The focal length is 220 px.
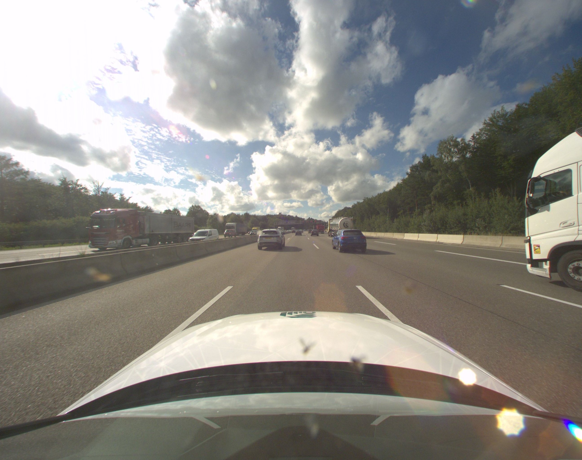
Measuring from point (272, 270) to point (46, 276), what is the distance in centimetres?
610

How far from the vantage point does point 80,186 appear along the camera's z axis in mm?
51674

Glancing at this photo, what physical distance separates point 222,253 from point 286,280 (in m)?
9.28

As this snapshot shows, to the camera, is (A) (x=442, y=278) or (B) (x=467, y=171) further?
(B) (x=467, y=171)

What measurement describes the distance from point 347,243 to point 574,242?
848 centimetres

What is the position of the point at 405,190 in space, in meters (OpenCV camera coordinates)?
(38.46, -12.99, 75.68)

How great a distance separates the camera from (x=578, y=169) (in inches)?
197

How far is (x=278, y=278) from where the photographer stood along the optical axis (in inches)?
270

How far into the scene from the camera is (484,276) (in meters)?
6.77

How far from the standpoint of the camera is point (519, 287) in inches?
213

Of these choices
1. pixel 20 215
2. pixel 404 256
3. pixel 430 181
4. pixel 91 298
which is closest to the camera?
pixel 91 298

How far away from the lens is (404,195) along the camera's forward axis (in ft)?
214

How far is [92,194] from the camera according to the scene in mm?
55899

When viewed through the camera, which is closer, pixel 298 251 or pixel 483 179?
pixel 298 251

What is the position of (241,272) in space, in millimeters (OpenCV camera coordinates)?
(-1957, 1591, 7985)

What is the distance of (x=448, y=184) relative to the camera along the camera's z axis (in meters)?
50.2

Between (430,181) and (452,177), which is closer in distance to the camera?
(452,177)

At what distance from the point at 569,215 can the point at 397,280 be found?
13.7 feet

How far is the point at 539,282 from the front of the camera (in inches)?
232

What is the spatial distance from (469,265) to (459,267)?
3.34 ft

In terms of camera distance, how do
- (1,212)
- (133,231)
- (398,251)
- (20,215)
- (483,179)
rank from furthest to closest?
(483,179) > (20,215) > (1,212) > (133,231) > (398,251)

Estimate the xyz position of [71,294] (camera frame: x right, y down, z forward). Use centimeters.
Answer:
(-562, 162, 546)

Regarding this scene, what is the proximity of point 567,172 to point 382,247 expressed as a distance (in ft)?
43.6
